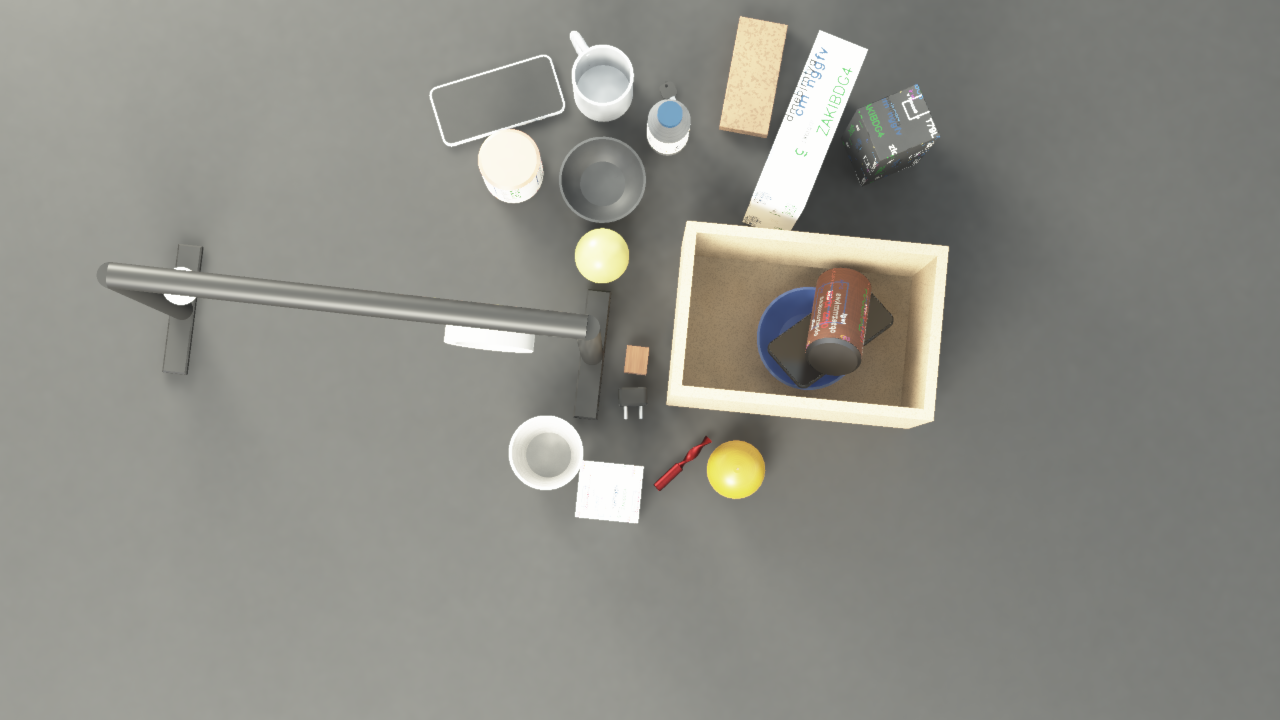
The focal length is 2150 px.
the surface at <295, 562> distance to camera:
2.6 metres.
the block at pixel <636, 360> to the box at pixel <753, 77> dist:
0.4 metres.
distance from camera to the phone at pixel <497, 100>:
2.7 metres.
spatial distance the surface at <536, 674> to the surface at <531, 146>:
0.6 metres.
distance between the phone at pixel <497, 100> and the surface at <571, 435>:
0.4 metres.
